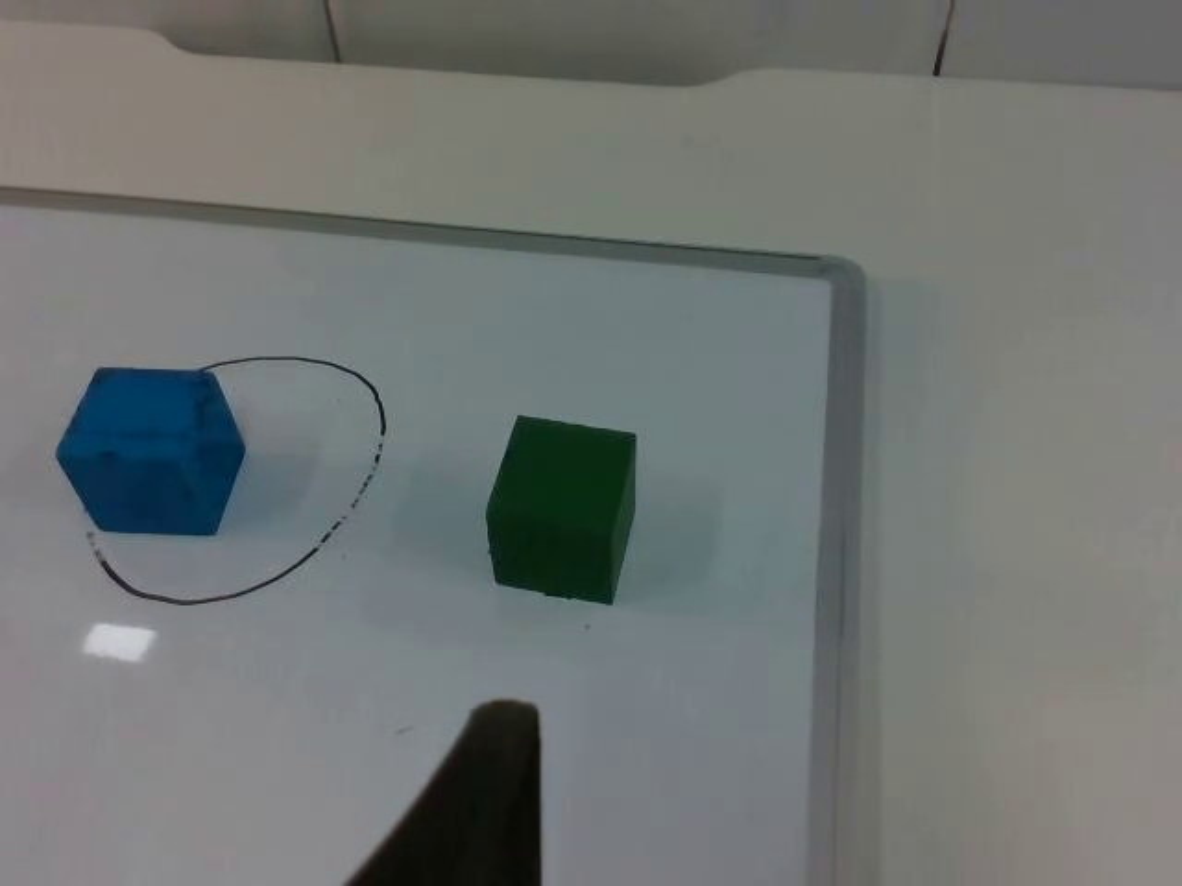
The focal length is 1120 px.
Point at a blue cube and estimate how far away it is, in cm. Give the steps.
Position in the image: (154, 453)
Edges: (58, 449), (244, 454)
Span in the image = √((244 − 58)² + (454 − 449)²) = 186 px
Physical span ≈ 7.6 cm
Distance from the camera = focal length × physical span / span in the image = 1120 × 7.6 / 186 = 45.8 cm
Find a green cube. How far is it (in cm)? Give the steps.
Position in the image: (564, 508)
Edges: (546, 595), (575, 422)
Span in the image = √((575 − 546)² + (595 − 422)²) = 175 px
Physical span ≈ 6.9 cm
Distance from the camera = focal length × physical span / span in the image = 1120 × 6.9 / 175 = 44.2 cm
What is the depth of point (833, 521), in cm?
46.1
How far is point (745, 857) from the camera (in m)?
0.369
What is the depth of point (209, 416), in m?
0.454
